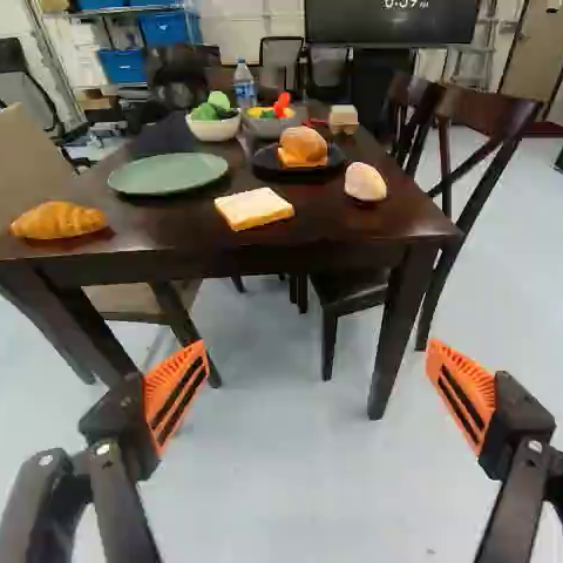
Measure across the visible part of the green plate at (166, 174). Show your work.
Physical span ≈ 25.7 cm
Edge pixels: (108, 184), (227, 164)
Span in pixels = √((227 − 108)² + (184 − 164)²) = 121 px
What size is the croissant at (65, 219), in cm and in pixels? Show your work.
Physical span ≈ 14.6 cm
Edge pixels: (10, 223), (105, 217)
Span in pixels = √((105 − 10)² + (223 − 217)²) = 95 px
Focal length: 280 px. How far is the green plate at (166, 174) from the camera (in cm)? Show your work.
Depth = focal length × physical span ÷ span in pixels = 280 × 25.7 ÷ 121 = 59.5 cm
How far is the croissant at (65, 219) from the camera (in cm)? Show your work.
Depth = focal length × physical span ÷ span in pixels = 280 × 14.6 ÷ 95 = 43.0 cm
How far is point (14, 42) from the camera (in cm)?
299.9
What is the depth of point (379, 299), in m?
0.871
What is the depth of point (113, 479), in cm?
9.4
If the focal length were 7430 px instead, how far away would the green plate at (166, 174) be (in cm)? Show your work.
Depth = focal length × physical span ÷ span in pixels = 7430 × 25.7 ÷ 121 = 1578.1 cm
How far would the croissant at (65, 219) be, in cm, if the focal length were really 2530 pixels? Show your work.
Depth = focal length × physical span ÷ span in pixels = 2530 × 14.6 ÷ 95 = 388.8 cm
